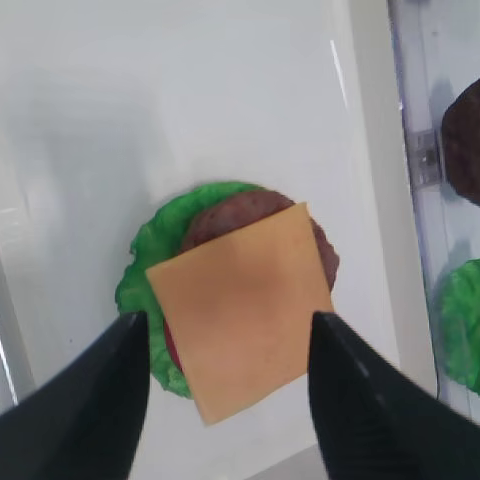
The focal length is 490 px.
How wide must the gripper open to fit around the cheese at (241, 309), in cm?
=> 7.9 centimetres
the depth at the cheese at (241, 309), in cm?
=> 22.8 centimetres
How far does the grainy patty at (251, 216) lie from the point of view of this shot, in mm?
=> 245 millimetres
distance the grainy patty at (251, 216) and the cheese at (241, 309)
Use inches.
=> 1.9 inches
